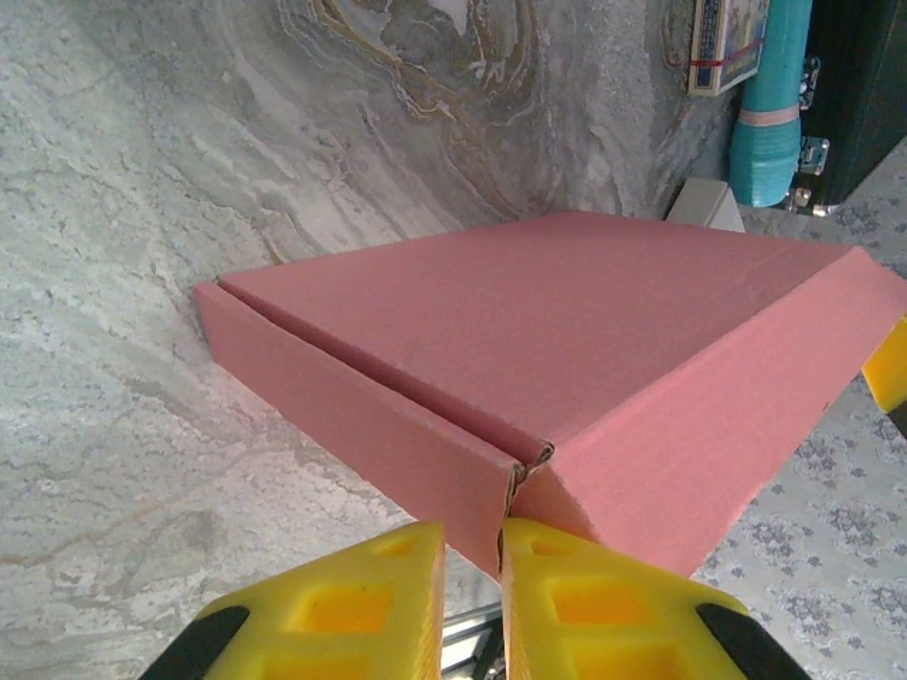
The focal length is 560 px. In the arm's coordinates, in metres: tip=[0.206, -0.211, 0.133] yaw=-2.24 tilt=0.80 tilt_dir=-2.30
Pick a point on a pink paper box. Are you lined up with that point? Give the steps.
Pink paper box: at (600, 376)
Where the gripper would land if lowered vertically: (178, 325)
Error right in the image ~ 0.039 m
Error up in the image ~ 0.017 m (measured parallel to the ground, though from here the point appears below the landing spot)
Image right, in the arm's axes = (cos(yaw), sin(yaw)) = (cos(-2.24), sin(-2.24)) = (-0.620, -0.784)
Image up, in the arm's axes = (-sin(yaw), cos(yaw)) = (0.784, -0.620)
Move = error right * image right + error up * image up = 0.039 * (-0.620, -0.784) + 0.017 * (0.784, -0.620) = (-0.011, -0.041) m
New position = tip + move = (0.206, -0.211) + (-0.011, -0.041) = (0.195, -0.252) m
Length of the move = sqrt((-0.011)**2 + (-0.041)**2) = 0.042 m
Lined up (within 0.02 m)? 0.042 >= 0.02, so no
